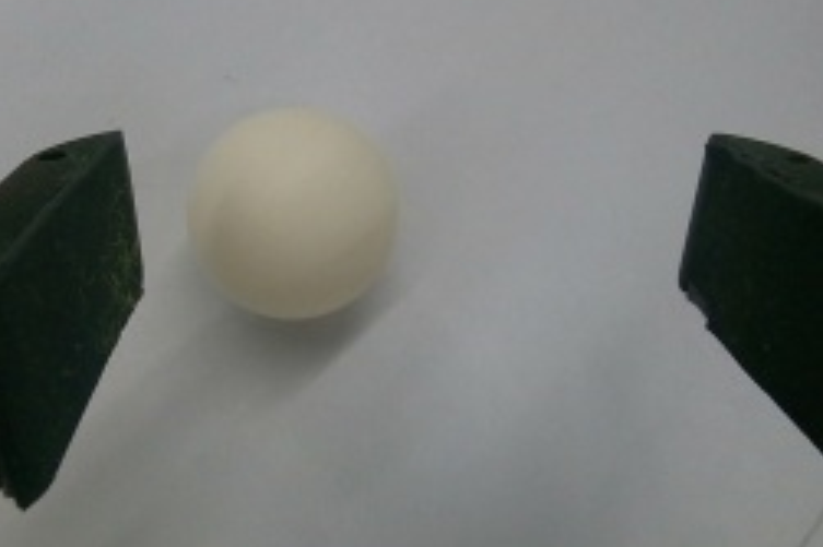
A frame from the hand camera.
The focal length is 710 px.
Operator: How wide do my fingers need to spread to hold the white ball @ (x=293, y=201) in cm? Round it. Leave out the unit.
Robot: 4
